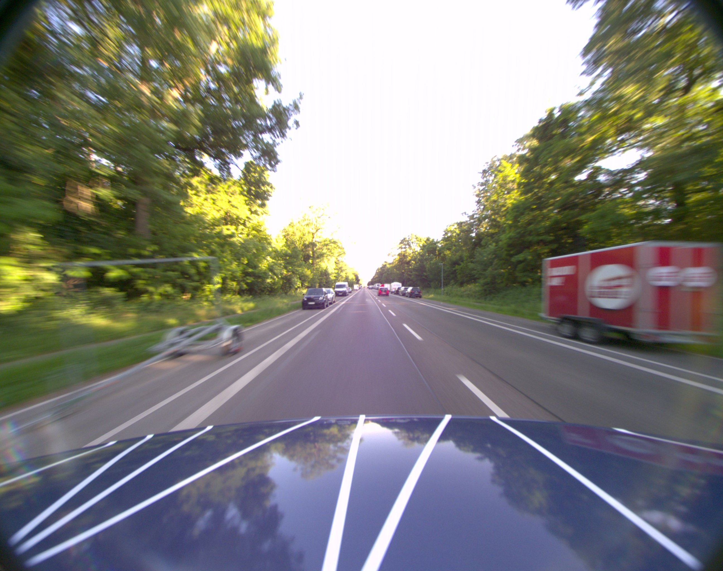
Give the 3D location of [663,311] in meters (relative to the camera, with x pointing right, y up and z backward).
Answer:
(6.70, -0.52, -5.66)

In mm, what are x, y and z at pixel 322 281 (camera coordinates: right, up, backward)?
(-9329, 1646, -58706)

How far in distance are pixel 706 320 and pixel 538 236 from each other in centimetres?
1733

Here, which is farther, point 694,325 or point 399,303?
point 399,303

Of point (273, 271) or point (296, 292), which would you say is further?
point (296, 292)

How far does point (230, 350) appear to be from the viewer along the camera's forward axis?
5856 millimetres

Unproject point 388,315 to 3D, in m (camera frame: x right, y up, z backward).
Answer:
(1.43, -1.53, -14.40)

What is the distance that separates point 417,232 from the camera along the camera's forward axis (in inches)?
3108

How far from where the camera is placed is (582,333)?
763 centimetres

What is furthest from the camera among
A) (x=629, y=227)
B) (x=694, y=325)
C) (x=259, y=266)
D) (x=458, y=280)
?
(x=458, y=280)

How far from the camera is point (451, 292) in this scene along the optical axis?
124 ft

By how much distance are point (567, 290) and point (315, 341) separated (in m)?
7.98

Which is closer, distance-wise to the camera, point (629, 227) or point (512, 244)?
point (629, 227)

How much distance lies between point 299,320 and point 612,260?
11986 mm

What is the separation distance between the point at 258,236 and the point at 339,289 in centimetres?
1591

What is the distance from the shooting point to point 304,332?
31.4ft

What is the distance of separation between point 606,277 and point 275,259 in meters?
29.5

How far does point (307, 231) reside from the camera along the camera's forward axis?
5429 cm

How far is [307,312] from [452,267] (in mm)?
34796

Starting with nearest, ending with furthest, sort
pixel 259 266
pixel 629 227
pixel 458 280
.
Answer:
pixel 629 227 < pixel 259 266 < pixel 458 280

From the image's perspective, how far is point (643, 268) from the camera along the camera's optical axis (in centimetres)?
575

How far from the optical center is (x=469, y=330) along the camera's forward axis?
31.6ft

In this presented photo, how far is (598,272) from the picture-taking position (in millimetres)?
6853
